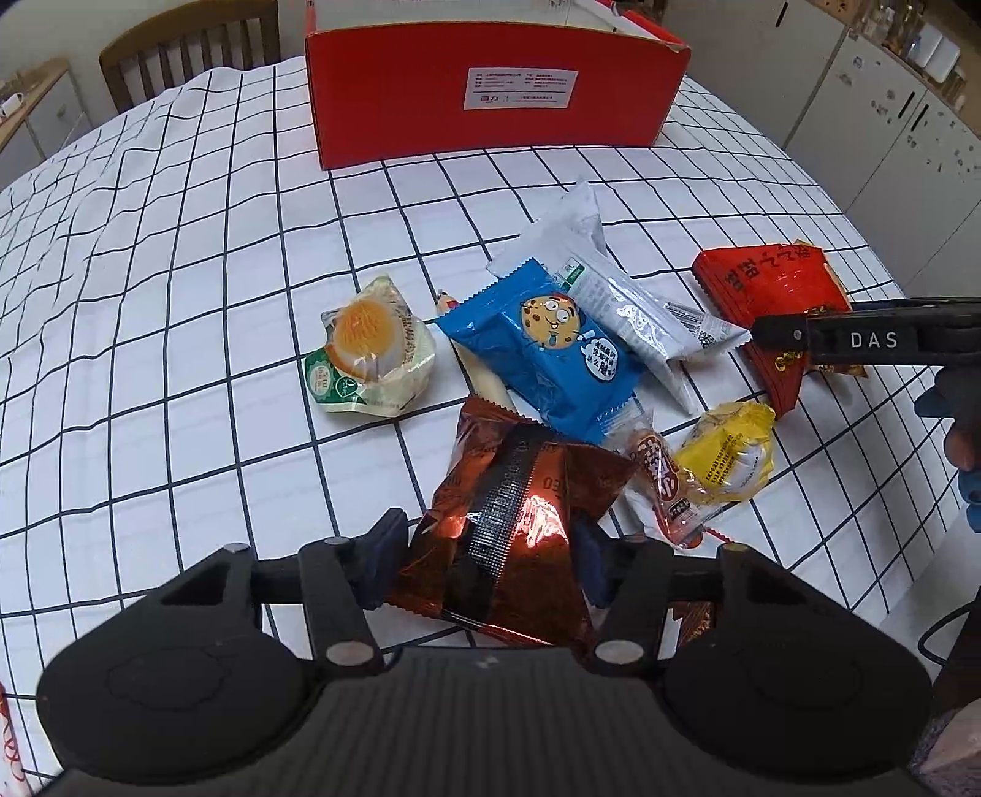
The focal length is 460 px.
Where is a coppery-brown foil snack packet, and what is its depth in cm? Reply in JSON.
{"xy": [488, 560], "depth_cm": 13.3}
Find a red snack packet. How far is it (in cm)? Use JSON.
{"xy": [751, 283], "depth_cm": 21.6}
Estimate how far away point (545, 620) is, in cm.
12.8
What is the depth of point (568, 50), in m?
0.233
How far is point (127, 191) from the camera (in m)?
0.262
